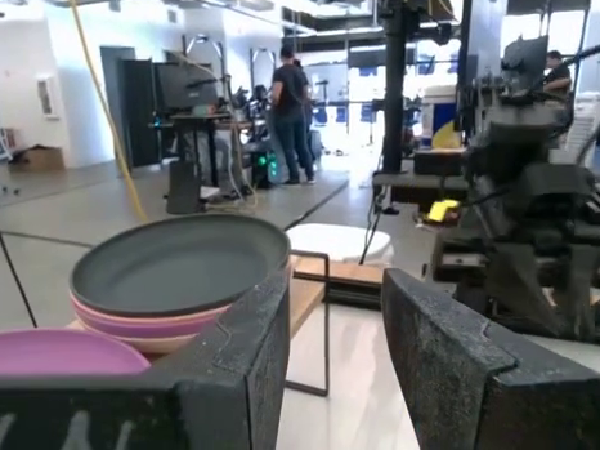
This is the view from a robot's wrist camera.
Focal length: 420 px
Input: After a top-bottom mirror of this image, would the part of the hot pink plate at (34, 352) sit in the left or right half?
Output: Left
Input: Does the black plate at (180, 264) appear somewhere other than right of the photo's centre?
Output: Yes
